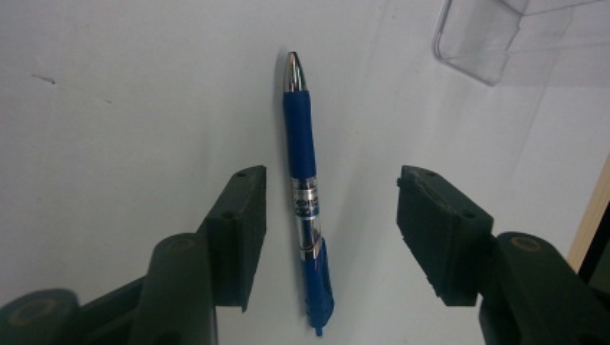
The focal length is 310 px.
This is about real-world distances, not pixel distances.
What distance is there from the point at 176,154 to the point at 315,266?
0.08 m

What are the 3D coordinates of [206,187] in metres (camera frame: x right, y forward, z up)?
(-0.042, 0.134, -0.007)

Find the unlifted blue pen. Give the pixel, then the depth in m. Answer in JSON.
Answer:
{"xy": [304, 184], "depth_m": 0.140}

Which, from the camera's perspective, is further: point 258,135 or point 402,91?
point 402,91

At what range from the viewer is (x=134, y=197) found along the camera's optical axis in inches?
4.86

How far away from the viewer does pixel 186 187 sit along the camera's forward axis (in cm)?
13.0

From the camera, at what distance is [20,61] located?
100 millimetres

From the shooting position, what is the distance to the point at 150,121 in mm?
119

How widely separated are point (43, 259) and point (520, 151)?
0.871 ft

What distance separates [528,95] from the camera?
0.656ft

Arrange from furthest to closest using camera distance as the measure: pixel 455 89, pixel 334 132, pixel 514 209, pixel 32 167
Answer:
pixel 514 209
pixel 455 89
pixel 334 132
pixel 32 167

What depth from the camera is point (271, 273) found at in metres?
0.16

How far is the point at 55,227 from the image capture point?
11.5cm

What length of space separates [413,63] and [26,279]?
19.1 cm

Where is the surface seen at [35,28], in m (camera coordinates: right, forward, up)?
(-0.086, 0.099, 0.046)

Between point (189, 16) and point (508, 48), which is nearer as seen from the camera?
point (189, 16)

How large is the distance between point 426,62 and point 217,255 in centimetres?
14.6

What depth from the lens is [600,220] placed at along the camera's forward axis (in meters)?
0.30
